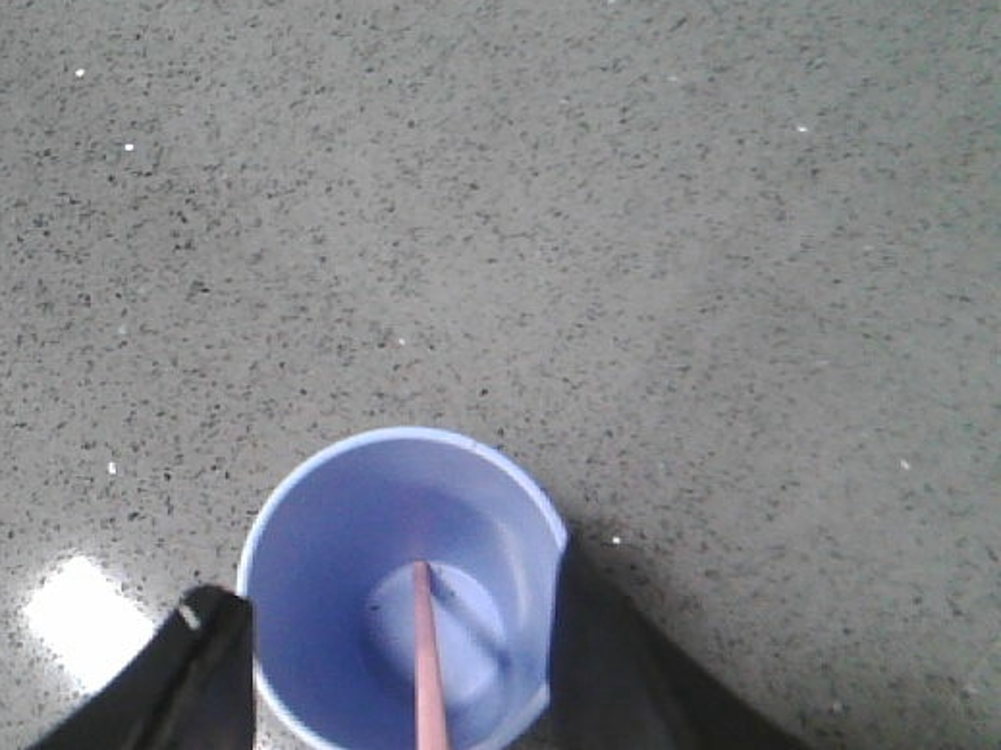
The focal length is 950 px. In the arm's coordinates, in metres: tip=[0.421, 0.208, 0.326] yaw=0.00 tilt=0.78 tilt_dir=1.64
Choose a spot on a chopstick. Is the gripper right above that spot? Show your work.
Chopstick: pixel (427, 702)
Going straight down, the gripper lands at: (436, 716)
Offset right in the image ≈ -0.003 m
Offset up in the image ≈ 0.004 m
Image right, in the arm's axes = (cos(yaw), sin(yaw)) = (cos(0.00), sin(0.00)) = (1.000, 0.000)
Image up, in the arm's axes = (-sin(yaw), cos(yaw)) = (0.000, 1.000)
Move = offset right × image right + offset up × image up = -0.003 × (1.000, 0.000) + 0.004 × (0.000, 1.000) = (-0.003, 0.004) m
Target = tip + move = (0.421, 0.208) + (-0.003, 0.004) = (0.418, 0.212) m
Distance to move = √((-0.003)² + 0.004²) = 0.005 m
Lined up (within 0.02 m)? 0.005 < 0.02, so yes
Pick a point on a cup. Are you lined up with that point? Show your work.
Cup: pixel (328, 644)
Going straight down, the gripper lands at: (436, 716)
Offset right in the image ≈ -0.033 m
Offset up in the image ≈ 0.026 m
Image right, in the arm's axes = (cos(yaw), sin(yaw)) = (cos(0.00), sin(0.00)) = (1.000, 0.000)
Image up, in the arm's axes = (-sin(yaw), cos(yaw)) = (0.000, 1.000)
Move = offset right × image right + offset up × image up = -0.033 × (1.000, 0.000) + 0.026 × (0.000, 1.000) = (-0.033, 0.026) m
Target = tip + move = (0.421, 0.208) + (-0.033, 0.026) = (0.388, 0.234) m
Distance to move = √((-0.033)² + 0.026²) = 0.042 m
Lined up (within 0.02 m)? 0.042 ≥ 0.02, so no
